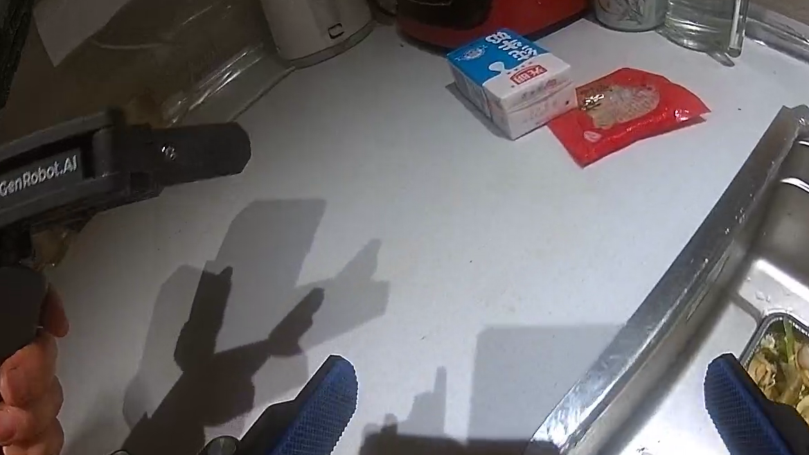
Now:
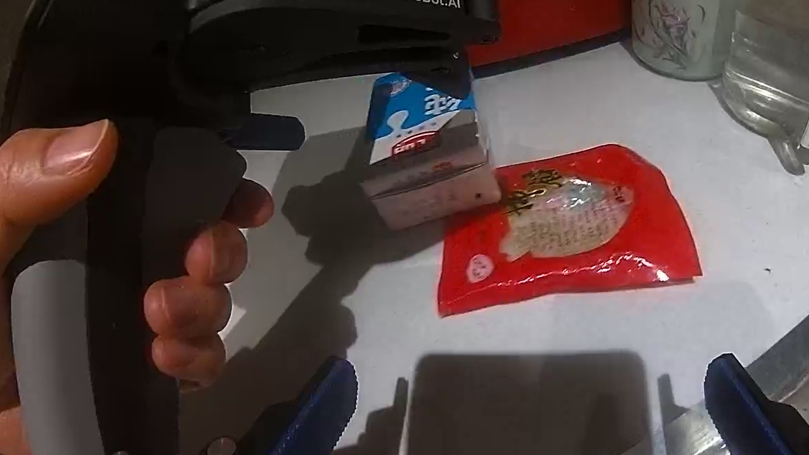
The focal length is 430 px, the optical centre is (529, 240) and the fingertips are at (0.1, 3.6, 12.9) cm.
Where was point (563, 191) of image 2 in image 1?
[614, 92]
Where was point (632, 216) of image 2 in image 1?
[660, 93]
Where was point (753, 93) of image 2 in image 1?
[688, 29]
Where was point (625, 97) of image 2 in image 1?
[611, 46]
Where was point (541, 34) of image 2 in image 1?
[538, 17]
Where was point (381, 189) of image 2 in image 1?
[514, 103]
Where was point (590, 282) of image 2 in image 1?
[658, 125]
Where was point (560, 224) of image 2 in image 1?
[623, 107]
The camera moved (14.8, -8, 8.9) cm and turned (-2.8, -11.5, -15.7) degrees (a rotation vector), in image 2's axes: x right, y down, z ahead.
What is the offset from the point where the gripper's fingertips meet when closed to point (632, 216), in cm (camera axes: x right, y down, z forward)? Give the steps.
In image 1: (660, 93)
Lens distortion: too large to triangulate
Depth ≈ 19.4 cm
Right of the camera = (x - centre x) * depth / focal length = (632 - 529) * 19.4 / 430 = 4.6 cm
Down from the camera = (y - centre y) * depth / focal length = (216 - 240) * 19.4 / 430 = -1.1 cm
Offset = (right, down, depth) - fingertips = (4.6, -1.1, 19.4) - (0.1, 3.6, 12.9) = (4.5, -4.7, 6.5) cm
Between the fingers? no
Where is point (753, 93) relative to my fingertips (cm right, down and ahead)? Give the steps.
In image 1: (688, 29)
Lens distortion: too large to triangulate
Depth ≈ 24.3 cm
Right of the camera ≈ 14.8 cm
Down from the camera ≈ -9.7 cm
Offset = (right, down, depth) - fingertips = (14.8, -9.7, 24.3) - (0.1, 3.6, 12.9) = (14.7, -13.3, 11.4) cm
Between the fingers? no
